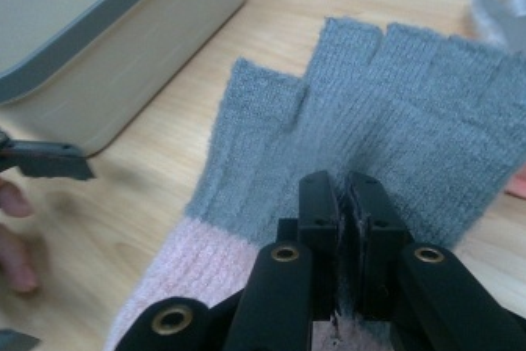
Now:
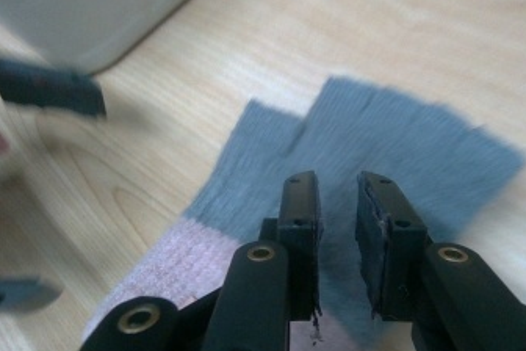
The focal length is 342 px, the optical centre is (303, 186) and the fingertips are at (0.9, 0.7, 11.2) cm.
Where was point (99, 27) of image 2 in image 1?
[95, 121]
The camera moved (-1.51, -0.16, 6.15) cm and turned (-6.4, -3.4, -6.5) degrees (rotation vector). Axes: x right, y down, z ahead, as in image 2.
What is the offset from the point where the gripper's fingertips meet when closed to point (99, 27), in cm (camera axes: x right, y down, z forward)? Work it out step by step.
In image 1: (95, 121)
Lens distortion: small
With the camera's turn undone = (95, 121) rotated by (6.4, 3.4, 6.5) degrees = (127, 61)
Disparity in y = 61 - 27 = 34 px
Pixels from centre = 61 - 186 = -125 px
Depth = (focal length * move down - pixels from centre * move ahead) / disparity = (342 * (-0.16) - (-125) * 6.15) / 34 = (-54.72 - (-768.75)) / 34 = 714.03 / 34 = 21.0 cm
Right of the camera ≈ -12.7 cm
Down from the camera ≈ -9.9 cm
From the fingertips = (right, down, depth) - fingertips = (-12.7, -9.9, 21.0) - (0.9, 0.7, 11.2) = (-13.6, -10.6, 9.8) cm
Between the fingers? no
